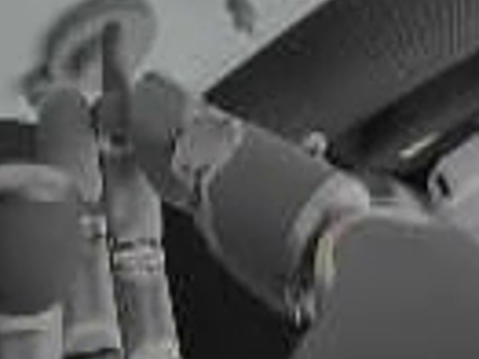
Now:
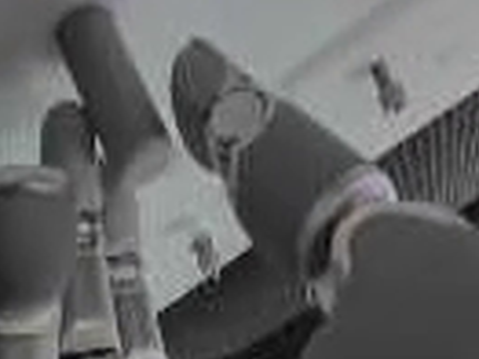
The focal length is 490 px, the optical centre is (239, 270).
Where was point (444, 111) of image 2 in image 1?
out of view
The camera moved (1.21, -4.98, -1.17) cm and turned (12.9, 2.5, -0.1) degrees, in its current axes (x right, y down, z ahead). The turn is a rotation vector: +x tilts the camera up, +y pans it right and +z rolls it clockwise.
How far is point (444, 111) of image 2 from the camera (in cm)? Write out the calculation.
In image 1: out of view, so can't triangulate
Depth ≈ 33.8 cm
